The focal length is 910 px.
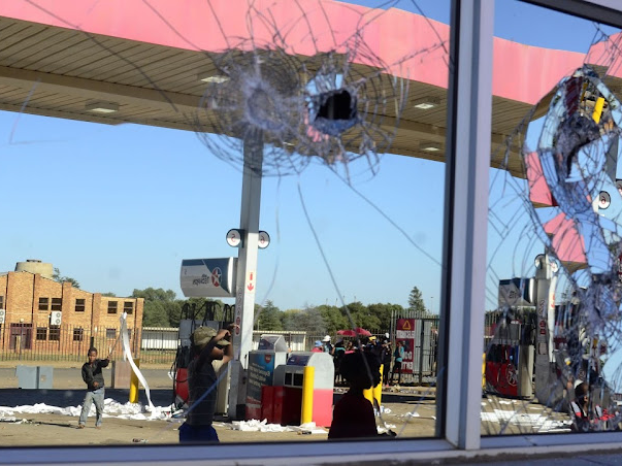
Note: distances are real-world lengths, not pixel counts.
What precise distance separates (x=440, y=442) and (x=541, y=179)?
126 cm

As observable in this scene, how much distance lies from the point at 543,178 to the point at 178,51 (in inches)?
53.9

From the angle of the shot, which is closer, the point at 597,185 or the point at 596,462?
the point at 596,462

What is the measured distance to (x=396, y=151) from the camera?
3.24 m

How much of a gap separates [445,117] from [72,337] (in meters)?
34.4

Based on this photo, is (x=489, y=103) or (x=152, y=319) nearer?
(x=489, y=103)

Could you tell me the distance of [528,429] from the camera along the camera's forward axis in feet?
8.84

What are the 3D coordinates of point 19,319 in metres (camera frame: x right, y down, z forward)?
(-13.43, 3.96, 42.28)

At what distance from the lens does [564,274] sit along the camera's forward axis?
10.7 feet

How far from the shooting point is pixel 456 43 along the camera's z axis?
2.34m

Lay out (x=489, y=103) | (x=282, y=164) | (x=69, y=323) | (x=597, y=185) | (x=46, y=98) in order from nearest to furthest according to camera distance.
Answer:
(x=489, y=103) → (x=282, y=164) → (x=597, y=185) → (x=46, y=98) → (x=69, y=323)

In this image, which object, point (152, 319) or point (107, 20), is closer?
point (107, 20)

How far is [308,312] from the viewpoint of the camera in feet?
33.1

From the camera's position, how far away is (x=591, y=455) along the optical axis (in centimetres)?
240

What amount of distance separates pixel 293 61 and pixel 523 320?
3.83ft

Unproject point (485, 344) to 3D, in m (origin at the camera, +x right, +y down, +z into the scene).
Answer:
(0.49, 0.31, 2.55)

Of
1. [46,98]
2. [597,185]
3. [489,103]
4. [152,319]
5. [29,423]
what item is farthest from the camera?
[152,319]

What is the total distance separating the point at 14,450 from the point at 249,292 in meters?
10.4

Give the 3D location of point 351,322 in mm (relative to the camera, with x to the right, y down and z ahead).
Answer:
(159, 353, 3605)

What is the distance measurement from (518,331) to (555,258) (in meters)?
0.31

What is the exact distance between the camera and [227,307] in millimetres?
13343

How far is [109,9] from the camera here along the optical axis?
3.63 metres

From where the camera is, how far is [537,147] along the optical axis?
315 cm
